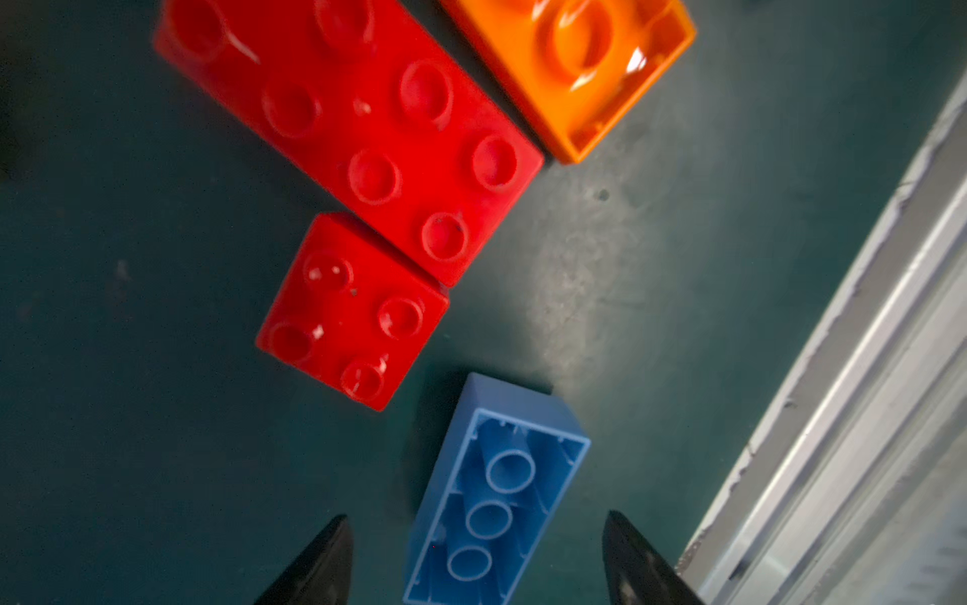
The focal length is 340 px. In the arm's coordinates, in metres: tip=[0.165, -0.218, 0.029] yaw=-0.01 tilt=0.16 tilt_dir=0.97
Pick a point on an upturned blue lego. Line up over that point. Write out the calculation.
Upturned blue lego: at (497, 487)
Where the gripper would land: (478, 513)
Offset right in the image ≈ 0.006 m
Offset up in the image ≈ 0.011 m
Image right, in the arm's axes = (cos(yaw), sin(yaw)) = (cos(-0.01), sin(-0.01)) = (1.000, -0.010)
Image up, in the arm's axes = (-sin(yaw), cos(yaw)) = (0.010, 1.000)
Move = offset right · image right + offset up · image up = 0.006 · (1.000, -0.010) + 0.011 · (0.010, 1.000) = (0.006, 0.011) m
Goal = tip + move = (0.165, -0.218) + (0.006, 0.011) = (0.171, -0.207) m
Length of the move = √(0.006² + 0.011²) = 0.013 m
Lined up before the move (within 0.02 m)? 0.013 < 0.02, so yes
